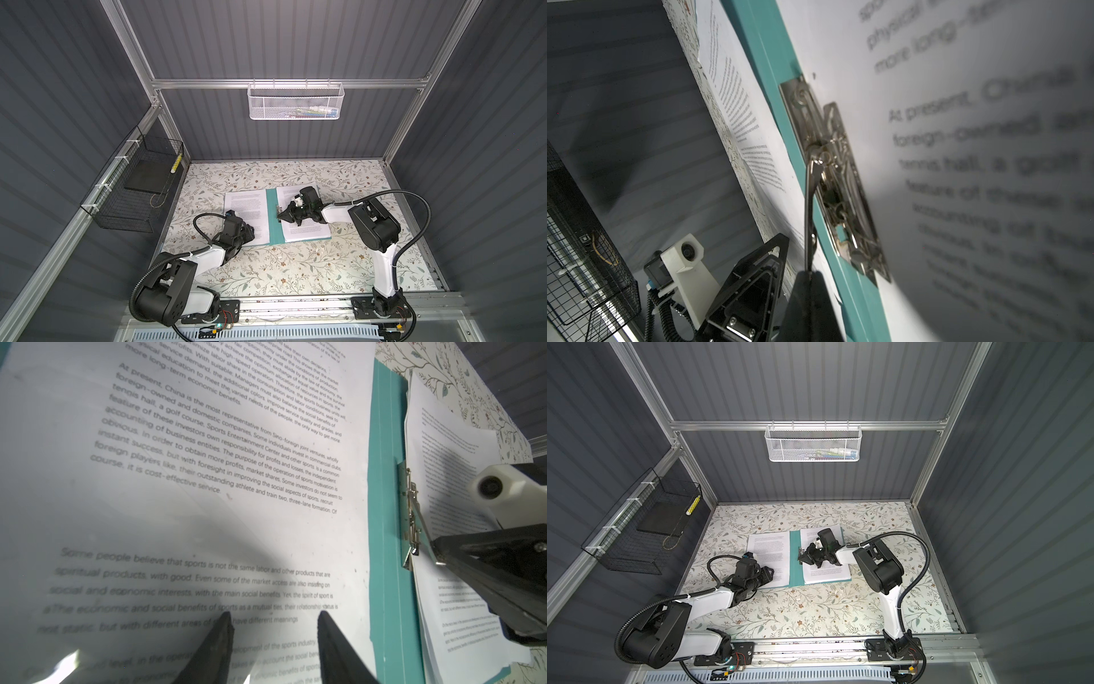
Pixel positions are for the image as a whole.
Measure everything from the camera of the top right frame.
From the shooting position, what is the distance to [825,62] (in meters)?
0.060

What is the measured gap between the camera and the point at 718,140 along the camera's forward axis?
0.562m

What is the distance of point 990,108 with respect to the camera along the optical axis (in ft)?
0.116

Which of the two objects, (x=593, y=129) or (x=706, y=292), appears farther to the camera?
(x=593, y=129)

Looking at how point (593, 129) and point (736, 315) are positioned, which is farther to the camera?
point (593, 129)

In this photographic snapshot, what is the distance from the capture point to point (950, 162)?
4.4 cm

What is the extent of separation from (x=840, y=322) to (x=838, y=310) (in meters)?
0.019

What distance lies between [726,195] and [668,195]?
139 mm

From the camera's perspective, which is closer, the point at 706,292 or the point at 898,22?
the point at 898,22

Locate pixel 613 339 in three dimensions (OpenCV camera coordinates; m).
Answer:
(-0.501, 0.382, 0.497)

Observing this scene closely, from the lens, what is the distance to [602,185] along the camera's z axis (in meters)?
0.454

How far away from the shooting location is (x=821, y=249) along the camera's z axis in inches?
5.82

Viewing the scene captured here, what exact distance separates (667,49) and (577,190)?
0.336m

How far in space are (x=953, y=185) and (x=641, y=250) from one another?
27.18 inches

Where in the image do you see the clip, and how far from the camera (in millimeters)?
[833,174], 84 millimeters

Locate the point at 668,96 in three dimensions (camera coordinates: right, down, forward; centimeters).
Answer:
(-37.1, -17.2, 49.3)

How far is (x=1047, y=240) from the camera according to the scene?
1.45 inches

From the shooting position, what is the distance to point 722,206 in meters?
0.595
